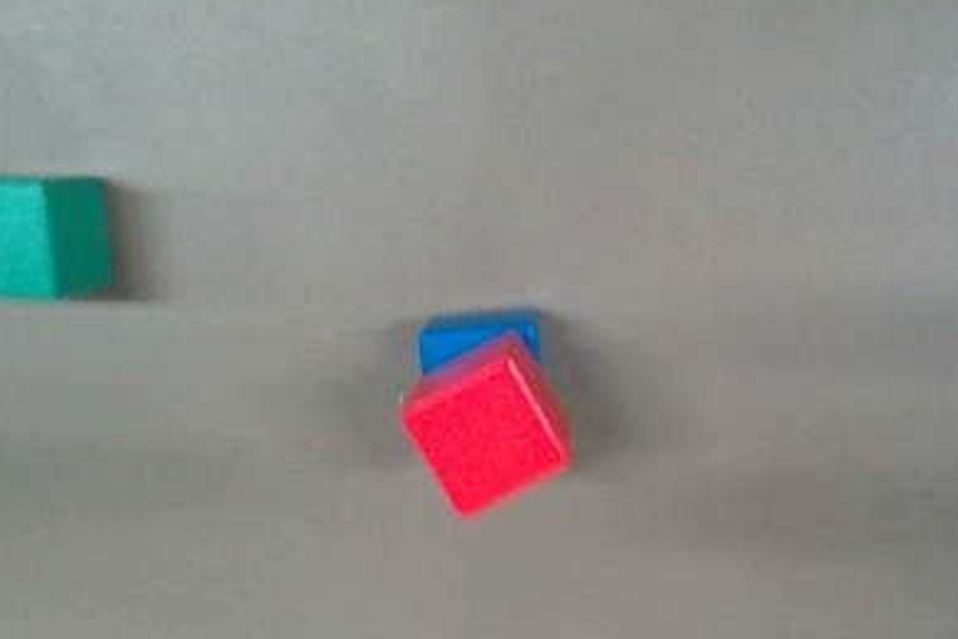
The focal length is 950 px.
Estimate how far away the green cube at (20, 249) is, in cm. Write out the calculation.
True size ≈ 4.8 cm
Opposite edges: (20, 178), (20, 296)
Size in the image = 296 − 178 = 118 px
Distance = focal length × true size / size in the image = 950 × 4.8 / 118 = 38.6 cm
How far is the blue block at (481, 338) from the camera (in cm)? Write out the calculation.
True size ≈ 5.2 cm
Opposite edges: (418, 346), (540, 332)
Size in the image = √((540 − 418)² + (346 − 332)²) = 123 px
Distance = focal length × true size / size in the image = 950 × 5.2 / 123 = 40.2 cm
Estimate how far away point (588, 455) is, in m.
0.459
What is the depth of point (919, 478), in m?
0.462
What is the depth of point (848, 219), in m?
0.432
